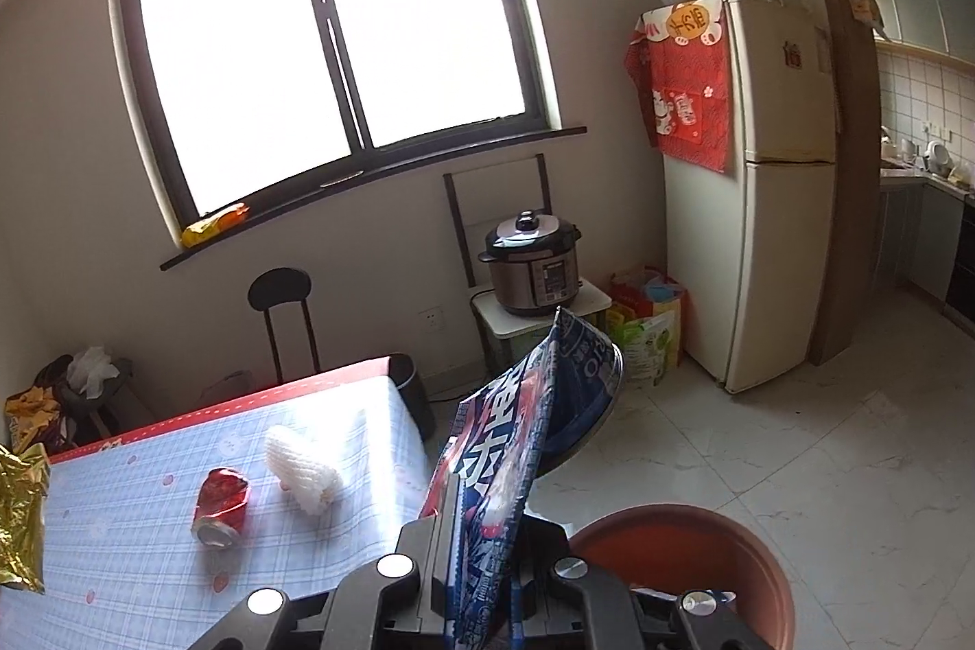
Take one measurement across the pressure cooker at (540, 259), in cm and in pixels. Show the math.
Actual size ≈ 27.0 cm
Edges: (492, 281), (575, 244)
Apparent size = sqrt((575 - 492)^2 + (281 - 244)^2) = 91 px
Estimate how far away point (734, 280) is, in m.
1.168
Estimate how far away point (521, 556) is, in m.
0.085
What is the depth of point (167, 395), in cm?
139.5
